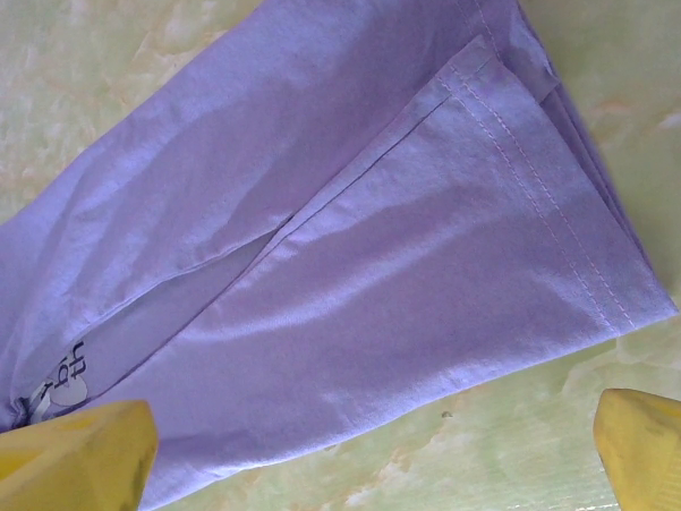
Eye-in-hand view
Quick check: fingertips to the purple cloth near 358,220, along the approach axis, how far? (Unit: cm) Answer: 12.1 cm.
